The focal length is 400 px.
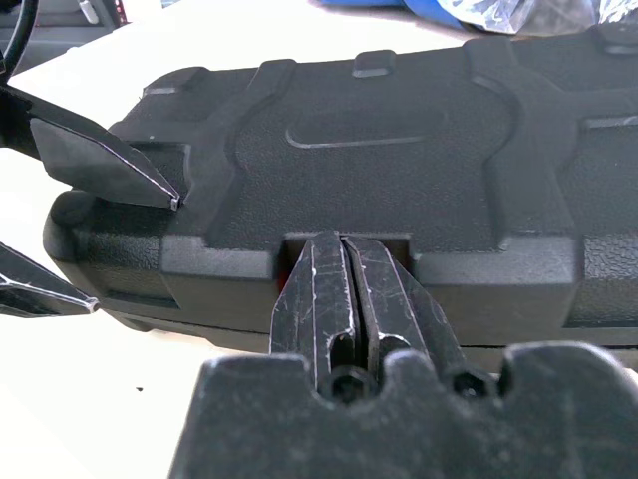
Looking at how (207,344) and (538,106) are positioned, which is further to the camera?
(207,344)

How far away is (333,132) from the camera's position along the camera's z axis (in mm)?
149

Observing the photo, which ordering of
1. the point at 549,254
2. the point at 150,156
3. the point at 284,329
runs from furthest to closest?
the point at 150,156 > the point at 549,254 > the point at 284,329

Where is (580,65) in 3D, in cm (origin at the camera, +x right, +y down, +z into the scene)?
(10.1, -6.6, 15.2)

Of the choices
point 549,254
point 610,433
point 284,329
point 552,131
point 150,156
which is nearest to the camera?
point 610,433

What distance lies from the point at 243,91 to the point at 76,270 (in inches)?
4.06

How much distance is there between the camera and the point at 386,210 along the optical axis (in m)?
0.114

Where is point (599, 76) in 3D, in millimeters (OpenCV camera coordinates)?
(105, -60, 147)

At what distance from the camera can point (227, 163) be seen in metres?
0.143

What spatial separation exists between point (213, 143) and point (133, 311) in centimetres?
6.9

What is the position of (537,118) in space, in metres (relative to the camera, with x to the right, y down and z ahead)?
(0.074, -0.040, 0.133)

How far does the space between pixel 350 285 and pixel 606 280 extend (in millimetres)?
68

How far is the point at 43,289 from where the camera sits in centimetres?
10.9

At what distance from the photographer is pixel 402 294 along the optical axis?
0.072 meters

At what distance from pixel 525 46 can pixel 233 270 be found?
153 millimetres

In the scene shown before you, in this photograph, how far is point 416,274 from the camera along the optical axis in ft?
0.334

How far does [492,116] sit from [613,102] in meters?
0.040

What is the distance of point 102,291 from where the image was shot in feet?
0.471

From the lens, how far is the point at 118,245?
0.441 feet

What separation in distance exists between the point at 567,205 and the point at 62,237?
163 millimetres

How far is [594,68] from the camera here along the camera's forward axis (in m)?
0.151

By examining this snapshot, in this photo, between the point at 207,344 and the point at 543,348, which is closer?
the point at 543,348

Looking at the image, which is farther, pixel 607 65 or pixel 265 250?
pixel 607 65
